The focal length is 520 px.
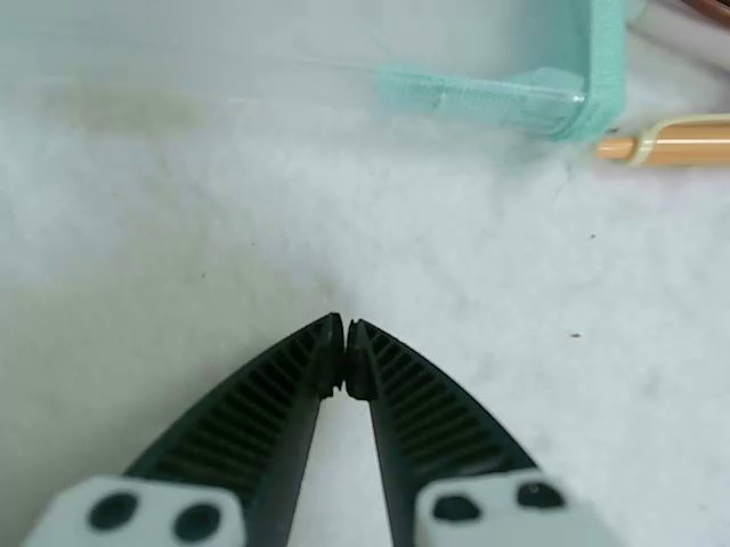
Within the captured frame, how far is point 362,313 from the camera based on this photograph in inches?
7.14

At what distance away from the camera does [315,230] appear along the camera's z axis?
18.3 cm

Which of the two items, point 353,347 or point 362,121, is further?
point 362,121

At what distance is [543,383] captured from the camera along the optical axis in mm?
185

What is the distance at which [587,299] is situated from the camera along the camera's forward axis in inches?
7.46

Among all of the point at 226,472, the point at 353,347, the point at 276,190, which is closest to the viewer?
the point at 226,472

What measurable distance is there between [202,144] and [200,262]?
0.042 m

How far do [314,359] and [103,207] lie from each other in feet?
0.348

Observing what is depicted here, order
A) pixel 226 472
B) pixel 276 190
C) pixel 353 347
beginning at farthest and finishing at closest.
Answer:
pixel 276 190
pixel 353 347
pixel 226 472

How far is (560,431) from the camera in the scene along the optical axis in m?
0.184

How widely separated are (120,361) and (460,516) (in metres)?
0.136

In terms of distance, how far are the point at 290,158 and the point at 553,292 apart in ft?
0.351

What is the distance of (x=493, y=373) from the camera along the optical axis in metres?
0.184

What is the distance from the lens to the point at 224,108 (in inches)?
7.31

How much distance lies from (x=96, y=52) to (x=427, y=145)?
122 mm

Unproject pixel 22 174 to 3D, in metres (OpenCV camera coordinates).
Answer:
(-0.115, -0.031, 0.178)

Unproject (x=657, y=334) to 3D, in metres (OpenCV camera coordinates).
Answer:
(0.109, 0.025, 0.190)

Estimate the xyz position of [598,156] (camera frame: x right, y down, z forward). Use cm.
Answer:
(8.6, -3.9, 18.7)

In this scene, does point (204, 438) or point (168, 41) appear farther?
point (168, 41)

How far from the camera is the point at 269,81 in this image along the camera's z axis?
0.612ft

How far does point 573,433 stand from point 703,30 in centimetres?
15.2

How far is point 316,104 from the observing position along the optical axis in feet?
0.616
